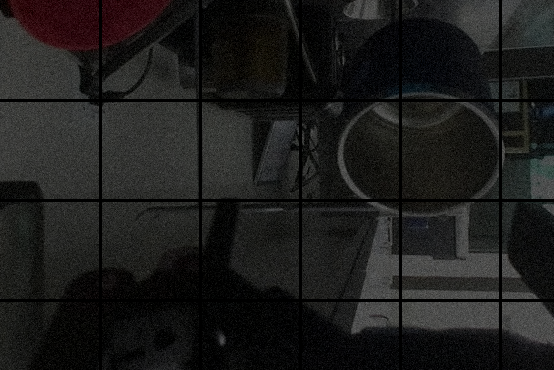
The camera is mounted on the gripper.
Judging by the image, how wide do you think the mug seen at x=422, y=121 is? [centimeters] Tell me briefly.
8.6 cm wide.
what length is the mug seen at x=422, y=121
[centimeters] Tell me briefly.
around 12.1 cm
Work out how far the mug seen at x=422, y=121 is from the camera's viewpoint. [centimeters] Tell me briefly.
Maybe 32.6 cm.
